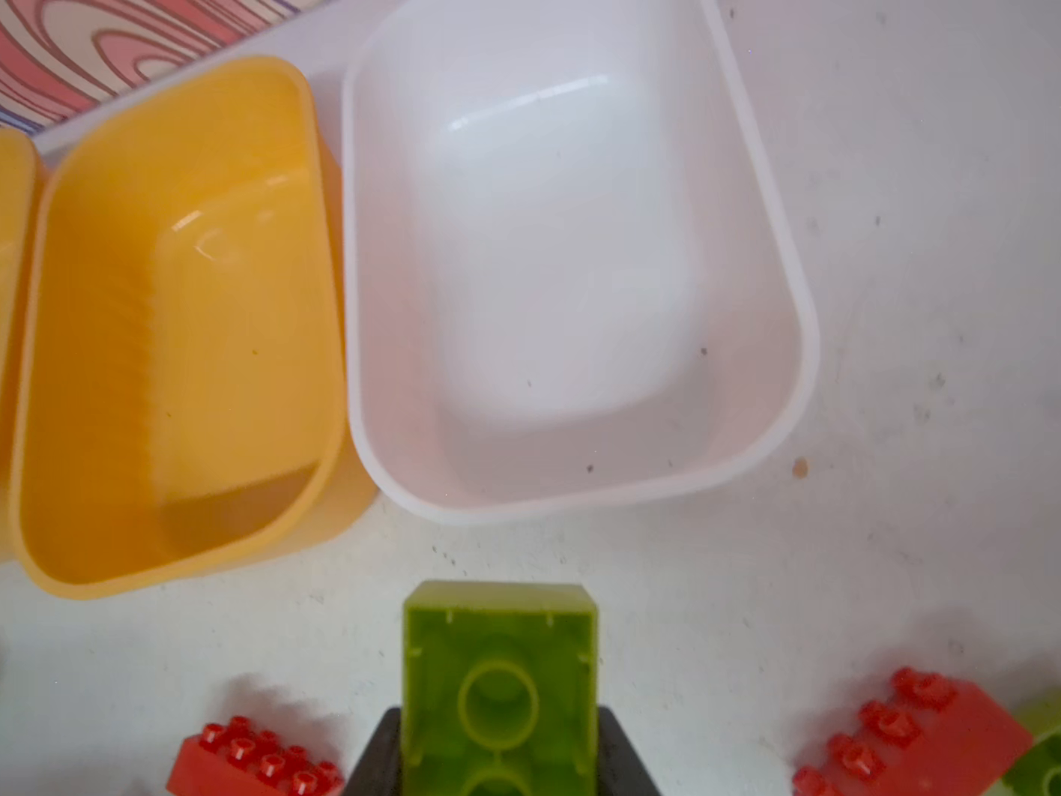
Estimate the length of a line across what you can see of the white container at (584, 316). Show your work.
Real size ≈ 16.6 cm
Edges: (345, 263), (796, 253)
Size in the image = sqrt((796 - 345)^2 + (263 - 253)^2) = 451 px
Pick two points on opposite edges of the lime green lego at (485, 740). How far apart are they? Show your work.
Real size ≈ 3.0 cm
Edges: (402, 740), (596, 741)
Size in the image = sqrt((596 - 402)^2 + (741 - 740)^2) = 194 px
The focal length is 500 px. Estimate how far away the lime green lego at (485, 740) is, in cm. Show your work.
Distance from the camera = focal length * real size / size in the image = 500 * 3.0 / 194 = 7.7 cm
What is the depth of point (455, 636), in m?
0.081
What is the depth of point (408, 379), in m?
0.232
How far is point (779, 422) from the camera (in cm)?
15.5
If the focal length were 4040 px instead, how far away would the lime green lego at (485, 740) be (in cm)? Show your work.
Distance from the camera = focal length * real size / size in the image = 4040 * 3.0 / 194 = 62.5 cm
